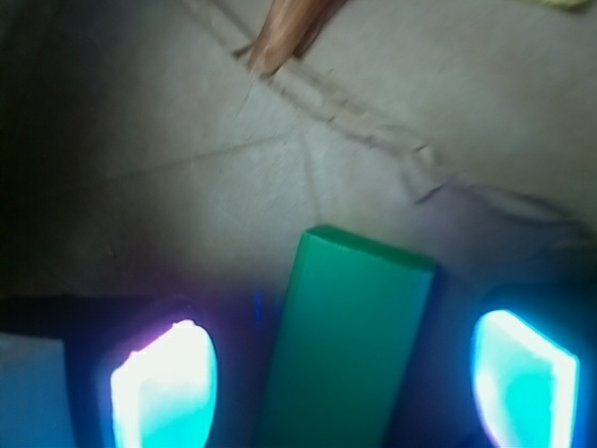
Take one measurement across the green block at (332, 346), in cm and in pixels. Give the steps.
Real size ≈ 3.2 cm
Opposite edges: (279, 331), (405, 368)
Size in the image = √((405 − 279)² + (368 − 331)²) = 131 px
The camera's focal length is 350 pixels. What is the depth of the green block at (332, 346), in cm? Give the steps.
Depth = focal length × real size ÷ size in the image = 350 × 3.2 ÷ 131 = 8.5 cm
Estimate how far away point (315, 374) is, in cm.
8.7
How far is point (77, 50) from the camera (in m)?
0.102
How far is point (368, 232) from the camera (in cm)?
9.3
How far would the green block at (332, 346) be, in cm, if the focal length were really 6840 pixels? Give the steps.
Depth = focal length × real size ÷ size in the image = 6840 × 3.2 ÷ 131 = 167.1 cm
